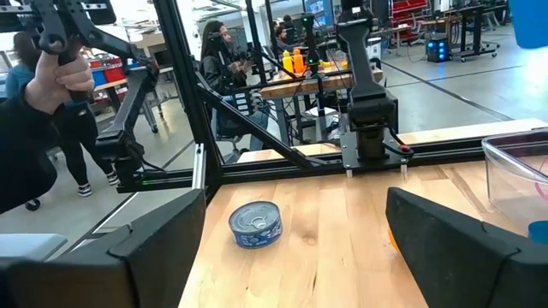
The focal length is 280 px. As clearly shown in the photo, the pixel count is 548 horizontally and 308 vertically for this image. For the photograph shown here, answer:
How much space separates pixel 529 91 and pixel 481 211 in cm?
381.5

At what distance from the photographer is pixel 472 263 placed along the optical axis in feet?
0.222

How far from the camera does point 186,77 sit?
57.5cm

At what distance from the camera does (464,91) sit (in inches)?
141.04

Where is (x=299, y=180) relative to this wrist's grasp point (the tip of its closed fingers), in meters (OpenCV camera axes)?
(0.047, 0.044, 0.500)

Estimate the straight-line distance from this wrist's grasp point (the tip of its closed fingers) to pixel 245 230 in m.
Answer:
0.340

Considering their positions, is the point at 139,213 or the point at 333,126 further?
the point at 333,126

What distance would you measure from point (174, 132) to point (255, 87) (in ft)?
8.967

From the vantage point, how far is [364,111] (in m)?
0.527

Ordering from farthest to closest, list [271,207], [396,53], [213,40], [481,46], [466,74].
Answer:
1. [396,53]
2. [481,46]
3. [466,74]
4. [213,40]
5. [271,207]

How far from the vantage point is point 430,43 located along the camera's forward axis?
17.422ft

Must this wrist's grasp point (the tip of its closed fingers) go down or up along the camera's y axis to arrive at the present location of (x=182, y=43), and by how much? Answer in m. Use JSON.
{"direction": "up", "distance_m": 0.237}

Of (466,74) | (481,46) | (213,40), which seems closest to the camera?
(213,40)

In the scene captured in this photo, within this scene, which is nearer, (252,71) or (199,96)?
(199,96)

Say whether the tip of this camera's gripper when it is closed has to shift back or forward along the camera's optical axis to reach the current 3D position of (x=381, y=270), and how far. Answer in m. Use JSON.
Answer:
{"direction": "forward", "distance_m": 0.239}

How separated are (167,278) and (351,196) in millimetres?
474

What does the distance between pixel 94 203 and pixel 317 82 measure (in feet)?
8.061

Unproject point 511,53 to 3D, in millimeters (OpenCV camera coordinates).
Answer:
(4271, -1767, 4940)

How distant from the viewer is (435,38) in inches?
205.00

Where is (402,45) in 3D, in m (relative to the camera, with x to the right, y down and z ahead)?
(2.845, -2.330, 6.053)

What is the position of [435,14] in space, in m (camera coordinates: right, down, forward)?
(3.053, -2.594, 5.181)

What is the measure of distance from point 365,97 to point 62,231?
2.755m

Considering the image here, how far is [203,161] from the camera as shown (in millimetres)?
620

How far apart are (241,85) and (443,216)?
2.012 meters

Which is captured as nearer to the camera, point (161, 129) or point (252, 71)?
point (252, 71)

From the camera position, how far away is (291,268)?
38.2 centimetres

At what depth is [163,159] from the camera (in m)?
3.284
